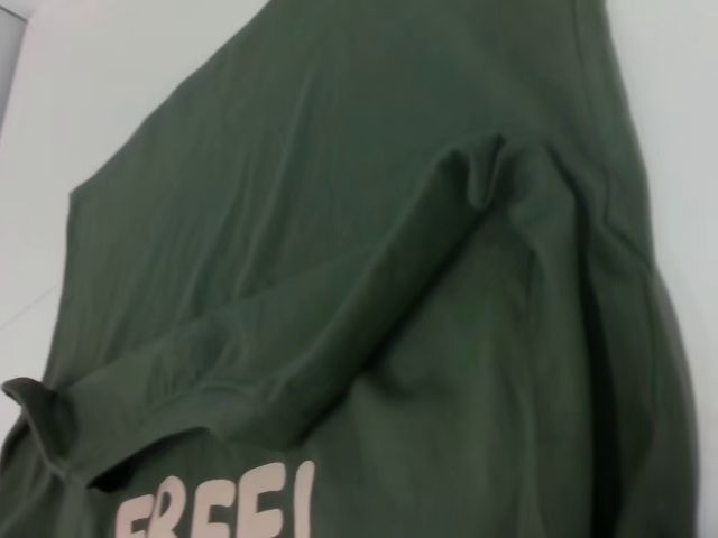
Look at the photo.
the point at (435,376) depth from viewpoint (meters): 0.270
Euclidean the point at (265,129)–the point at (620,350) (meters): 0.290
the point at (15,57) depth (from camera) (meters): 1.074
the point at (90,427) depth value (meters): 0.475
